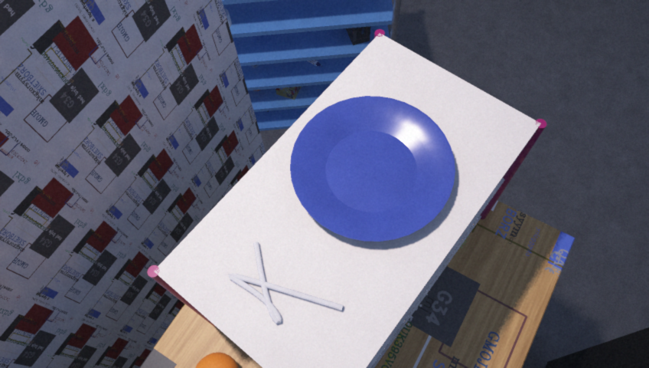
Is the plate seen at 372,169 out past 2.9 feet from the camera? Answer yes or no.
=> no
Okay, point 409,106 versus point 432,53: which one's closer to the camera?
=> point 409,106
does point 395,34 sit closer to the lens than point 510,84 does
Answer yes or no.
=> yes
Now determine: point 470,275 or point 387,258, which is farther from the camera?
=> point 470,275
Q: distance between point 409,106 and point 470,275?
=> about 1.3 feet
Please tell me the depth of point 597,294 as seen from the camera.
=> about 5.6 feet
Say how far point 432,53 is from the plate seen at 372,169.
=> about 5.6 feet
